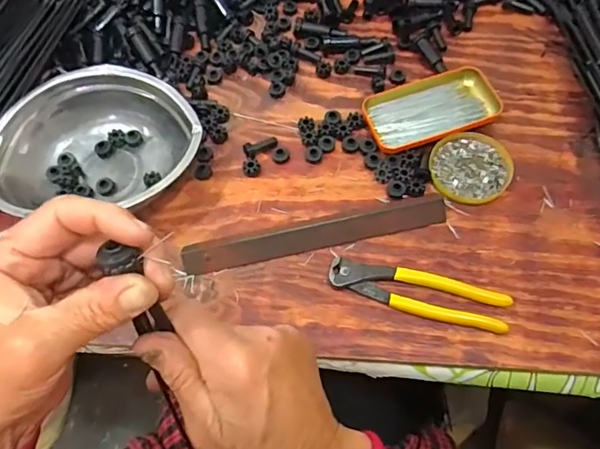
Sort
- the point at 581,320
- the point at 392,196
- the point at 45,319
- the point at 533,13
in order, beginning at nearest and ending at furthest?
the point at 45,319, the point at 581,320, the point at 392,196, the point at 533,13

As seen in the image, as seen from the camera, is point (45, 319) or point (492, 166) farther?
point (492, 166)

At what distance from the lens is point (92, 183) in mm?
552

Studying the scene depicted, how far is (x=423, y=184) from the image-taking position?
52.3cm

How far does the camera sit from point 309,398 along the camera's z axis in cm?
27.0

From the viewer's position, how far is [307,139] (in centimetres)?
55.9

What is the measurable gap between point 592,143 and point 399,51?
24.8cm

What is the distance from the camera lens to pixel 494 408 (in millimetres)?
1140

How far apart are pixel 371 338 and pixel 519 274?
0.159m

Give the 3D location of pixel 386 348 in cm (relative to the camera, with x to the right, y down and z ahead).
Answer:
(7.9, 11.4, 45.6)

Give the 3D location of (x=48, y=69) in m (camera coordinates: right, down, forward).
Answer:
(-0.309, -0.190, 0.612)

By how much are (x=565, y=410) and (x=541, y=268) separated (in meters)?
0.736

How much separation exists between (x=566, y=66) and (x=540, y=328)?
0.337m

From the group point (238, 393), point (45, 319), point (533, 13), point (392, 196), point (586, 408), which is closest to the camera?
point (45, 319)

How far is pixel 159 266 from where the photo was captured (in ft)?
0.792

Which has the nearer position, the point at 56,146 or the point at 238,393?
the point at 238,393

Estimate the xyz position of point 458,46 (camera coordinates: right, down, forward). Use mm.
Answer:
(198, -224, 624)

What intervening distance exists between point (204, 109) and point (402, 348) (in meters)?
0.348

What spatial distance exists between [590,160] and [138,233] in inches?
19.63

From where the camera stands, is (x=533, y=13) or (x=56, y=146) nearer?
(x=56, y=146)

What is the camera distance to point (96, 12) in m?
0.644

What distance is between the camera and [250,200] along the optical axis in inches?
21.09

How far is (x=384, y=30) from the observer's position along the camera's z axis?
64.1 cm
